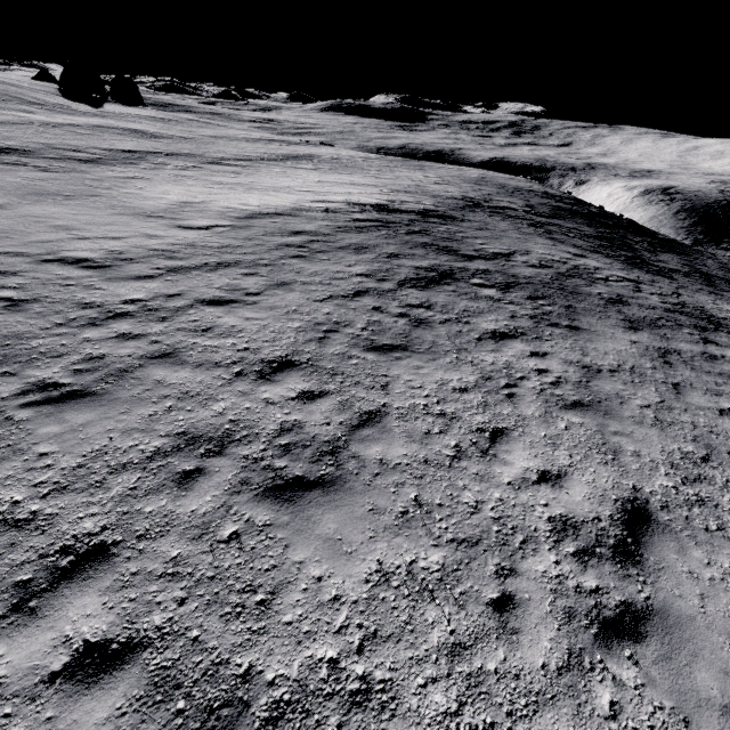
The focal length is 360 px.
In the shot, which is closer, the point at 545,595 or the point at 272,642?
the point at 272,642

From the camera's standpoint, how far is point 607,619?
398 centimetres

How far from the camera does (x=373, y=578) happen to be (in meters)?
4.07

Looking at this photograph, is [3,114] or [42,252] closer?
[42,252]

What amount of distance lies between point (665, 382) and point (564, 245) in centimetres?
1426

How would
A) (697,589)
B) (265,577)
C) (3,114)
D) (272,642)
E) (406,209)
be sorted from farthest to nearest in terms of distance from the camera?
(3,114) > (406,209) > (697,589) > (265,577) > (272,642)

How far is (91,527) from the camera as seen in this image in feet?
13.7

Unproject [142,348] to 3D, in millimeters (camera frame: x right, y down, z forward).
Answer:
(-4362, -324, 7141)

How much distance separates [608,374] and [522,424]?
365 cm

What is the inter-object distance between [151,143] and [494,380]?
125 ft

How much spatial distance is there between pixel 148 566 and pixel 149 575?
11 centimetres

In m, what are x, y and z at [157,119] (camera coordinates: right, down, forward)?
(-29.85, -35.44, 52.62)

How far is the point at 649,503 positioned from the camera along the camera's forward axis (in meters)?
5.45

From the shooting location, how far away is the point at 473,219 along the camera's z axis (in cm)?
2148

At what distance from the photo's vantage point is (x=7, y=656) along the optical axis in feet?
10.5

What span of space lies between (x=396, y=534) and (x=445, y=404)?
2865 millimetres

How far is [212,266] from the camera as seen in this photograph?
10.9 m

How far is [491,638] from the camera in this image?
12.2 ft

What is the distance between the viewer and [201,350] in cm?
727

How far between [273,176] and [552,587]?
27419 millimetres

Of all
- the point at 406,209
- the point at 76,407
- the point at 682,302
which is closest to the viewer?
the point at 76,407

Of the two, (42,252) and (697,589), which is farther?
(42,252)

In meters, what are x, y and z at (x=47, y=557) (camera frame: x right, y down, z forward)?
(-3.38, 2.04, 3.88)
